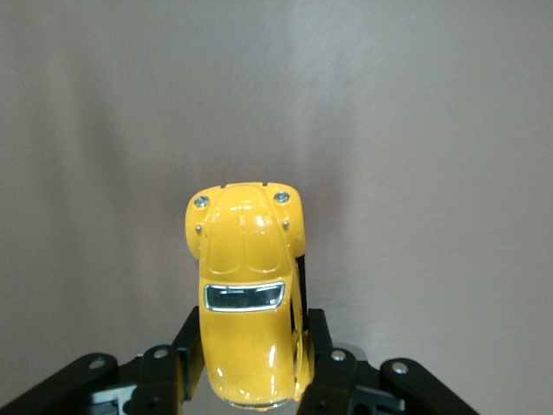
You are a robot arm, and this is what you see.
In this image, the depth of the car at (247, 286) is roughly 127 mm.
Taking depth into account, the point at (323, 162) and the car at (247, 286) are 81 mm apart.
Seen from the camera, the point at (321, 58) lies at a depth of 169 mm.
